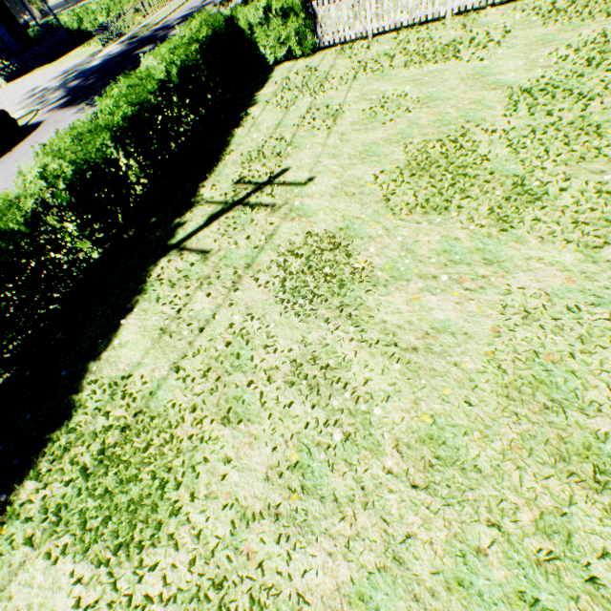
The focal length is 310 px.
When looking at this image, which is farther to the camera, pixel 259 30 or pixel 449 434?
pixel 259 30

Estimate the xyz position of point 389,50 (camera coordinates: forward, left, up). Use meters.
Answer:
(9.88, -2.70, 8.26)

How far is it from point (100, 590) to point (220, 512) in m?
1.51

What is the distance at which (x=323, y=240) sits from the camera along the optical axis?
557 centimetres

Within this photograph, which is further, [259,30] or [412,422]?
[259,30]

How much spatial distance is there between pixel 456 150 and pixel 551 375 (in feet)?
15.5

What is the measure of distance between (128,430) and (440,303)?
4.85 meters

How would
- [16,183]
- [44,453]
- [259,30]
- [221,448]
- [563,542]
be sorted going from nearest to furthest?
[563,542], [221,448], [44,453], [16,183], [259,30]

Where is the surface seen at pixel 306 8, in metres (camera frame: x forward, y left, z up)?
(10.53, -0.05, 10.25)

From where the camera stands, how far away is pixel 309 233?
5859 millimetres

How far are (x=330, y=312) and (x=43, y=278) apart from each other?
5.22 m

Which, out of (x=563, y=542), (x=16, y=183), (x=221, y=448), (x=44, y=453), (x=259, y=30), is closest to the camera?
(x=563, y=542)

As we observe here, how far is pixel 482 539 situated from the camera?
2.84 m

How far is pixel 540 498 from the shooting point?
290 cm

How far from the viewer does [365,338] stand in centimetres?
432

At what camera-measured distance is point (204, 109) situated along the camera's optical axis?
9.70 metres

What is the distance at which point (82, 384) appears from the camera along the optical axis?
5.18 m

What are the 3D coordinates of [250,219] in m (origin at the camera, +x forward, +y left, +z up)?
(6.55, 1.18, 1.85)

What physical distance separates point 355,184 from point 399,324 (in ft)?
11.4

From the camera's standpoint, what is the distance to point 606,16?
7.48m

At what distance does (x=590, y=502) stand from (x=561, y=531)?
1.32ft

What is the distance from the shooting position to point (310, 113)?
877 centimetres

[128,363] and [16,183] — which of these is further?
[16,183]
